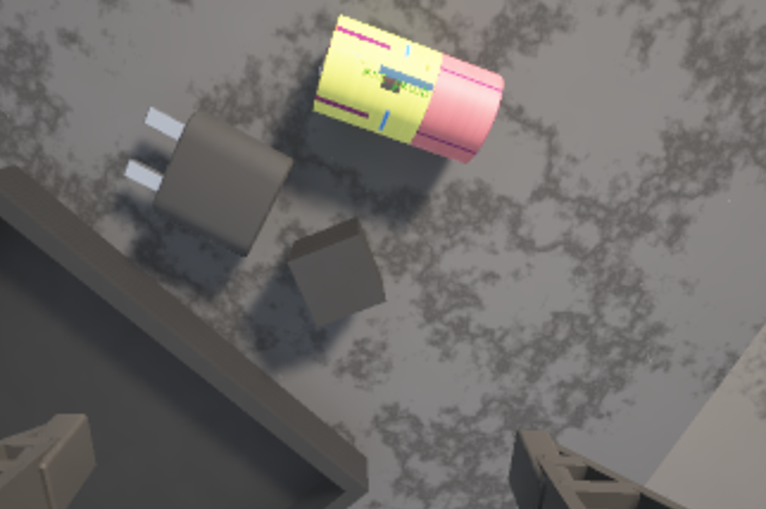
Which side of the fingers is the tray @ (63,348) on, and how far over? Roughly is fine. Left 5in.
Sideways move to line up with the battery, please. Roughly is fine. Right 1in.
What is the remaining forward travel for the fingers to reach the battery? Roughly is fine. Roughly 4in.
